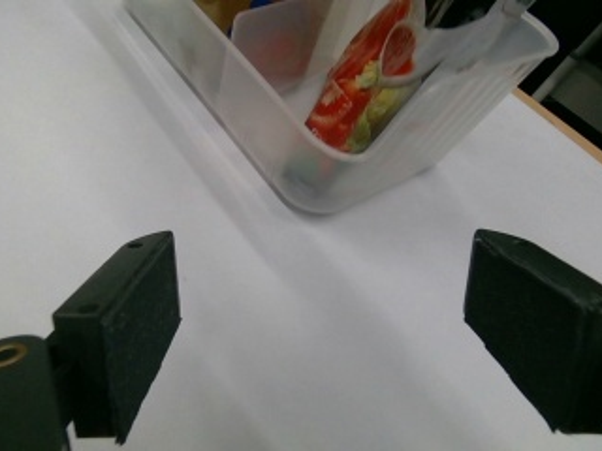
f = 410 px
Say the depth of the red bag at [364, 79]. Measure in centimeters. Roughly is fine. 19
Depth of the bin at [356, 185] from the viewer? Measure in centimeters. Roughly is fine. 20
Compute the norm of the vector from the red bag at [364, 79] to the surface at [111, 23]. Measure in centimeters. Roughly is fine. 18
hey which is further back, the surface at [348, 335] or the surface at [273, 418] surface at [348, 335]
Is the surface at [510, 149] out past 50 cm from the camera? No
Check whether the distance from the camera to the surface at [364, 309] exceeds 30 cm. No
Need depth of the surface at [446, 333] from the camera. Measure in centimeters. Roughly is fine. 20
